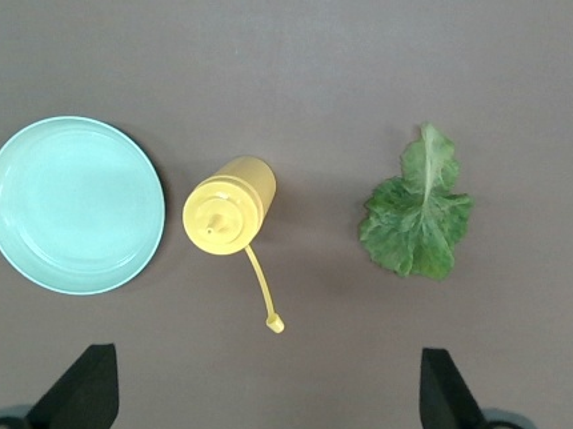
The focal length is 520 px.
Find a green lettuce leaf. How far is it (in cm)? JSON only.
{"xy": [409, 231], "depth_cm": 56.4}
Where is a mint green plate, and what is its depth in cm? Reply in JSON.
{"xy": [75, 213], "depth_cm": 57.7}
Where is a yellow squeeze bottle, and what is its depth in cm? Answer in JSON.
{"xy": [227, 209], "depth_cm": 40.4}
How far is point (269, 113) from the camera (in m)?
0.564
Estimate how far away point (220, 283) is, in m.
0.591
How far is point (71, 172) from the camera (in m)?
0.569
